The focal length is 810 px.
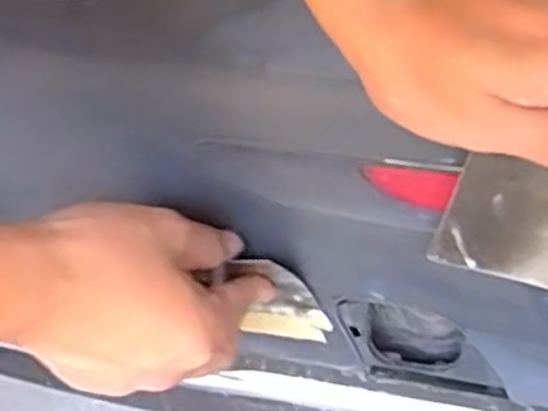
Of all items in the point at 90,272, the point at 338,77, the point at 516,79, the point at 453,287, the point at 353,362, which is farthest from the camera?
the point at 353,362

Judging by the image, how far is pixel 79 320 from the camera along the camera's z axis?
328 mm

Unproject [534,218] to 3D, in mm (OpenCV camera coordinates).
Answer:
(106, 5, 326)

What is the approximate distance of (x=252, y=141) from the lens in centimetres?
38.6

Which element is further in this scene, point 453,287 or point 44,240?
point 453,287

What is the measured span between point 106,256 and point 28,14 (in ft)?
0.478

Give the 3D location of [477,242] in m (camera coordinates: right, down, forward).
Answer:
(0.087, 0.016, 0.343)

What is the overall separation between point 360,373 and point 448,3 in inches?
9.86

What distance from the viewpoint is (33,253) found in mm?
312

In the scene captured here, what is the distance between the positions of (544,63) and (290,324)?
0.230 metres

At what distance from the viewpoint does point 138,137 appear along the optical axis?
397 mm

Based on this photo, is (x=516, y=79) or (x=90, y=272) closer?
(x=516, y=79)

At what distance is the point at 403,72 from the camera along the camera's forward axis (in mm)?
307

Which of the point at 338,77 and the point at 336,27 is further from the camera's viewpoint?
the point at 338,77

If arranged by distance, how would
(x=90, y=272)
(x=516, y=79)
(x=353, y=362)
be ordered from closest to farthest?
(x=516, y=79)
(x=90, y=272)
(x=353, y=362)

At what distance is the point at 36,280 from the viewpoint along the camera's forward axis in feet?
1.017

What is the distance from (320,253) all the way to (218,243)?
0.057m

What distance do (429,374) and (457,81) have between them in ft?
0.745

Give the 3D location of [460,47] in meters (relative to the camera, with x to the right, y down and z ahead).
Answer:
(0.069, -0.058, 0.293)

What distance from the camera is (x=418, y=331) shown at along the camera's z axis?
0.491 m

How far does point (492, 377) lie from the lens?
1.504 ft

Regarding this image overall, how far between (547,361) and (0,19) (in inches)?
13.28

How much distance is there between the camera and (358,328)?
0.464 meters
